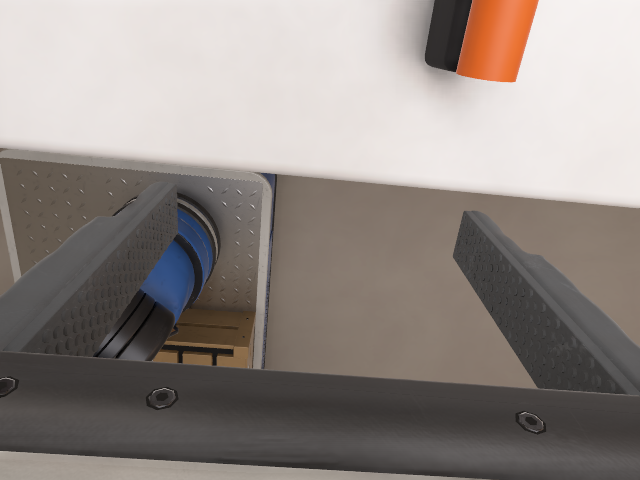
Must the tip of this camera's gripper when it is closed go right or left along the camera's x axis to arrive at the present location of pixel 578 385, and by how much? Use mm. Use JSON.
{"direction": "right", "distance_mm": 66}

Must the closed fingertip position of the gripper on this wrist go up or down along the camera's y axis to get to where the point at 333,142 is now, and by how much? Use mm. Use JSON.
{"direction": "up", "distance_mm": 75}

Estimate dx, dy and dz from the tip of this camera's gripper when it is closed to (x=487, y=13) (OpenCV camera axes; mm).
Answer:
(93, -118, 45)

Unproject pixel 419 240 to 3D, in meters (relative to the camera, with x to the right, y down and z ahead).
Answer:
(0.273, 0.001, 1.241)

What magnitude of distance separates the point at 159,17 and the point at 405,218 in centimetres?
94.2

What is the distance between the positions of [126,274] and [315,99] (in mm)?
266

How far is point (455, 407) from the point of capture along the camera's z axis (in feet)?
0.244

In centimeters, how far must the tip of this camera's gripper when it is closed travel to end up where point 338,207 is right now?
99.4

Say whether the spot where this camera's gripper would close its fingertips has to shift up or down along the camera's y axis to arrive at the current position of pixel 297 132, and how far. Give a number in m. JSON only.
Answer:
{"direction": "up", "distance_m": 0.083}

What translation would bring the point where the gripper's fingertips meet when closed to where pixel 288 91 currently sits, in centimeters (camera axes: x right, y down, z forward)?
(-2.6, -11.3, 16.2)

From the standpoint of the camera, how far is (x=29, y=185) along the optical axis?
0.883m

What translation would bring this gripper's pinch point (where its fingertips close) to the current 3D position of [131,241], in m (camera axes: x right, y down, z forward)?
(-0.062, 0.009, -0.060)

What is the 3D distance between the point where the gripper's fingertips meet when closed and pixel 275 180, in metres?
0.830

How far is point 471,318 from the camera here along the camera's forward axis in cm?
134.7

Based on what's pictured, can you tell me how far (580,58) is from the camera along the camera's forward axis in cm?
36.4

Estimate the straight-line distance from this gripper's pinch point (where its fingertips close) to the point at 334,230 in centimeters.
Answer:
101.7

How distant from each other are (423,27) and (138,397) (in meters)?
0.358

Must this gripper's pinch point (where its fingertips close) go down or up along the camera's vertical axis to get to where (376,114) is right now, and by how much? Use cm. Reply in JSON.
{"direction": "up", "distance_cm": 9.7}

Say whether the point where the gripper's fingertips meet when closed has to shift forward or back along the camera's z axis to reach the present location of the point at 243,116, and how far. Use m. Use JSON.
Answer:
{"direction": "forward", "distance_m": 0.170}

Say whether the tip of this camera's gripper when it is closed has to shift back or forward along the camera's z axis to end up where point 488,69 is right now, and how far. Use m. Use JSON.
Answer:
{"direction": "forward", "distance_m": 0.054}
